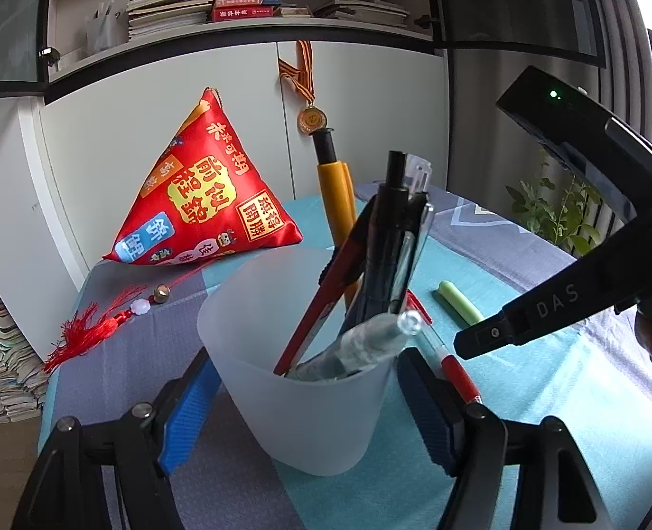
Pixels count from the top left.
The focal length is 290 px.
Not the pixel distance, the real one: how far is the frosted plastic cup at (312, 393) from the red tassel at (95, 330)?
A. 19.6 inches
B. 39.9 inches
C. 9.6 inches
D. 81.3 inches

C

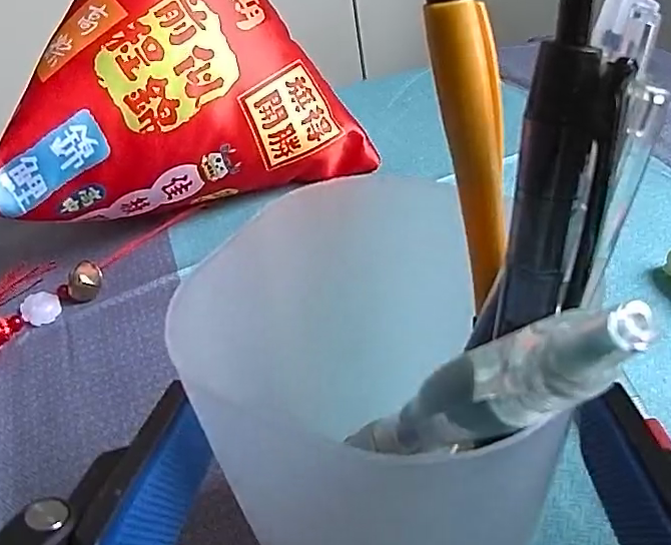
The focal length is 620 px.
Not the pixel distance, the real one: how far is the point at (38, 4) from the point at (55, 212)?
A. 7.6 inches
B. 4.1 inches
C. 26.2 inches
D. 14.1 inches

D

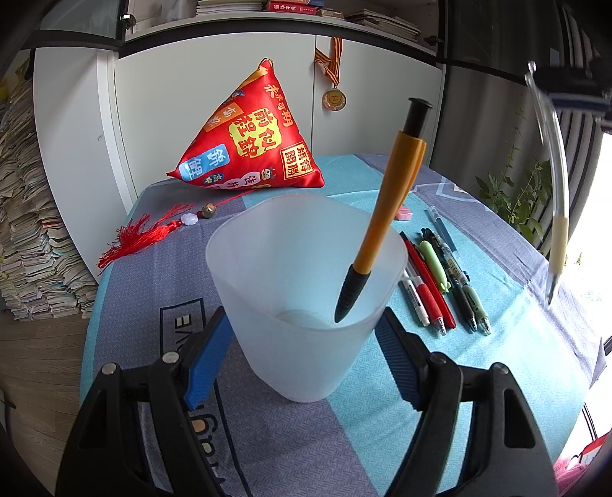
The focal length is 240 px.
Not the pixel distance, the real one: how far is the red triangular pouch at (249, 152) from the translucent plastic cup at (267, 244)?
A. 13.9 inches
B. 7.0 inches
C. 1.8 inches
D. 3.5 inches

B

